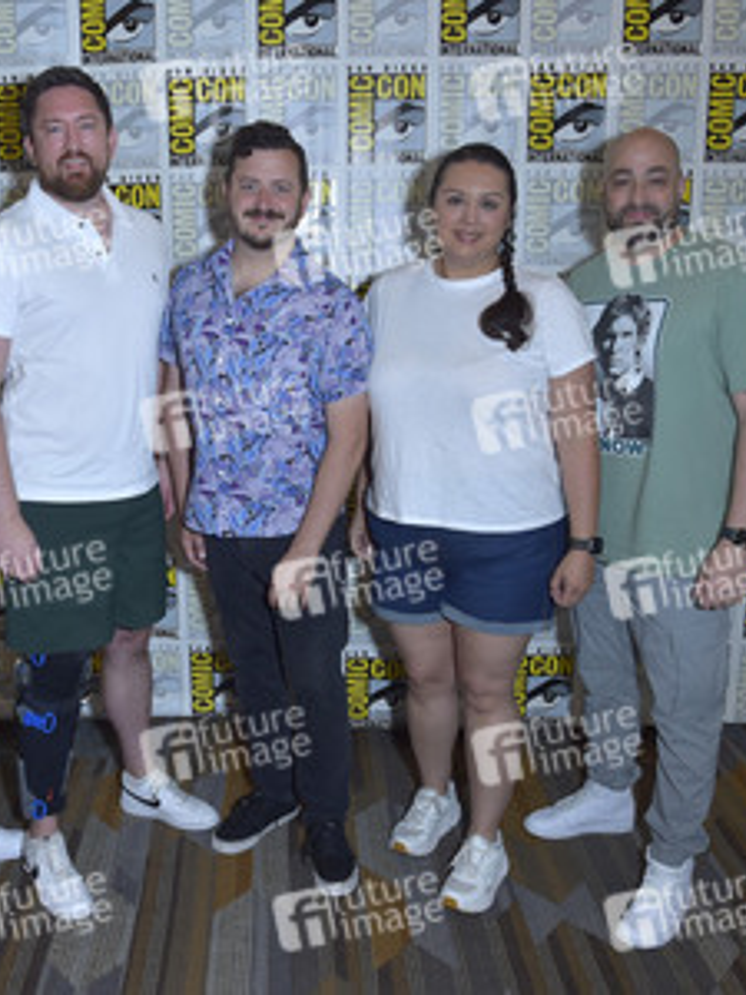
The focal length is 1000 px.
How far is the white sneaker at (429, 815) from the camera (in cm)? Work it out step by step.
Opposite edges: (451, 782), (405, 855)
Real size across the line of sight ≈ 22.3 cm
Size in pixels = √((451 - 405)² + (855 - 782)²) = 86 px
Depth = focal length · real size / size in pixels = 1000 · 22.3 / 86 = 259.3 cm
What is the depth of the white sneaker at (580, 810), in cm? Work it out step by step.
Opposite edges: (524, 820), (635, 809)
Real size across the line of sight ≈ 29.4 cm
Size in pixels = √((635 - 524)² + (820 - 809)²) = 112 px
Depth = focal length · real size / size in pixels = 1000 · 29.4 / 112 = 262.5 cm
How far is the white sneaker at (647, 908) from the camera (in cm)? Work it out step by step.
Opposite edges: (685, 861), (640, 950)
Real size across the line of sight ≈ 22.8 cm
Size in pixels = √((685 - 640)² + (950 - 861)²) = 100 px
Depth = focal length · real size / size in pixels = 1000 · 22.8 / 100 = 228.0 cm
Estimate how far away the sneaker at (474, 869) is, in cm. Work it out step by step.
Opposite edges: (498, 833), (461, 913)
Real size across the line of sight ≈ 21.1 cm
Size in pixels = √((498 - 461)² + (913 - 833)²) = 88 px
Depth = focal length · real size / size in pixels = 1000 · 21.1 / 88 = 239.8 cm
